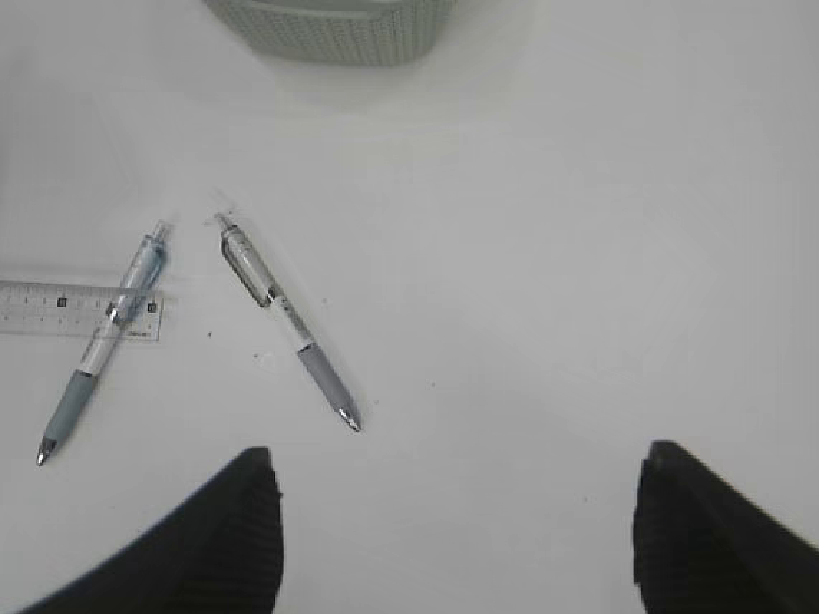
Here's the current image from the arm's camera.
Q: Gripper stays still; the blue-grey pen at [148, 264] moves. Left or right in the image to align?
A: right
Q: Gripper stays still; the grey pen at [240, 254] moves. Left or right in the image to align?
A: right
